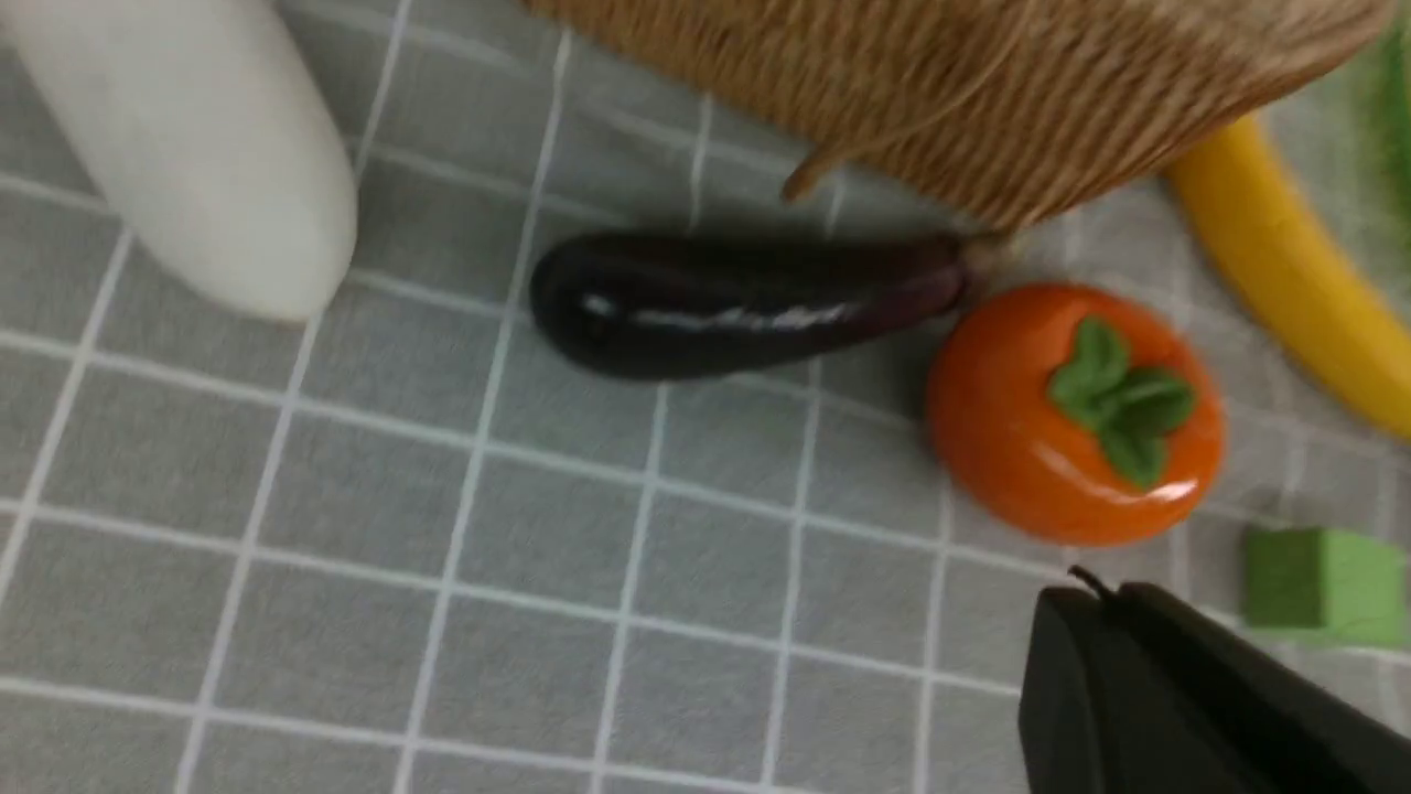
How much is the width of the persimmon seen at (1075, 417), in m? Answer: 0.083 meters.
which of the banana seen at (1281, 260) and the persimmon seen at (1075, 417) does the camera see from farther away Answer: The banana.
